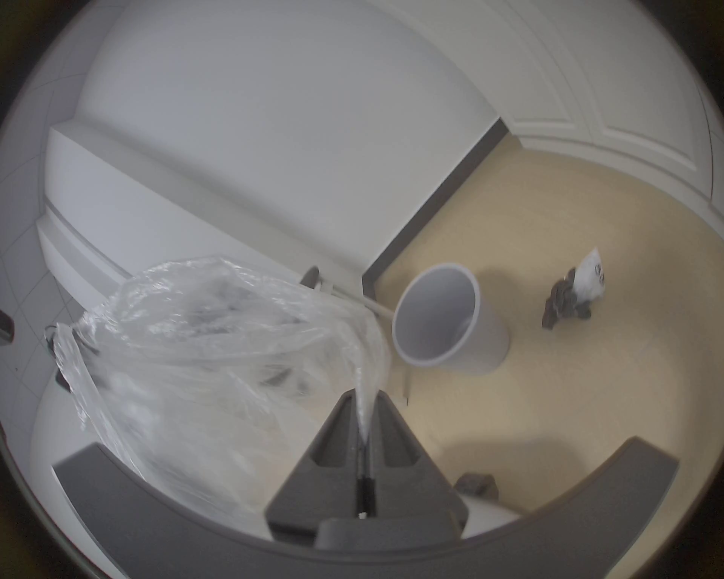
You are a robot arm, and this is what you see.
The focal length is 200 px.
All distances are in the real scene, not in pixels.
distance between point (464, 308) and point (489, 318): 18.9 centimeters
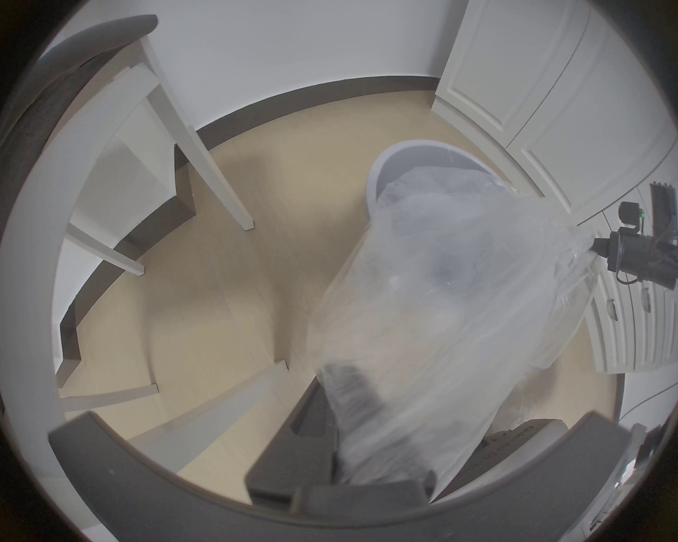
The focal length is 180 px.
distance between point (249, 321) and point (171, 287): 25.1 centimeters
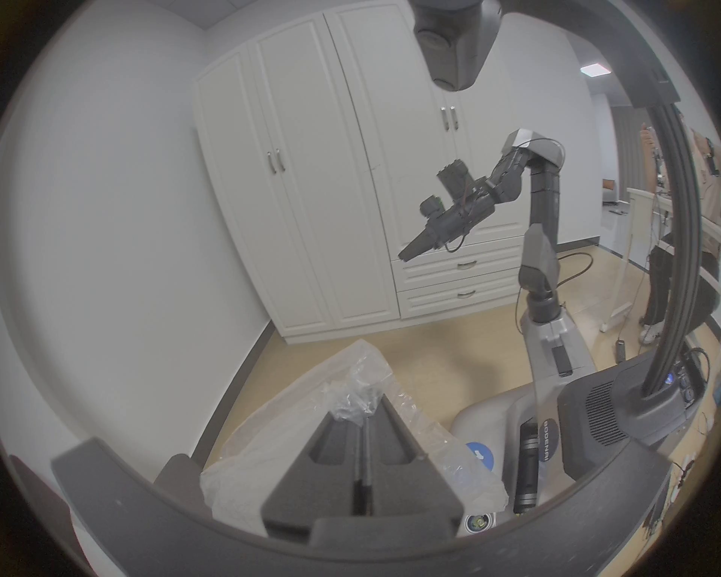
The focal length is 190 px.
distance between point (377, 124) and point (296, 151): 37.7 centimeters
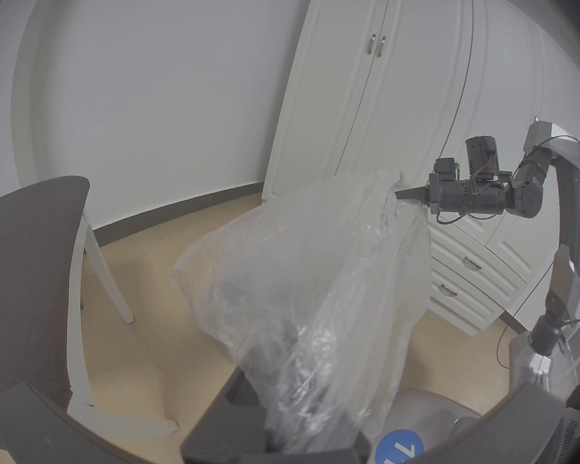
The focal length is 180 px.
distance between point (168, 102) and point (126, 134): 21.2 centimeters
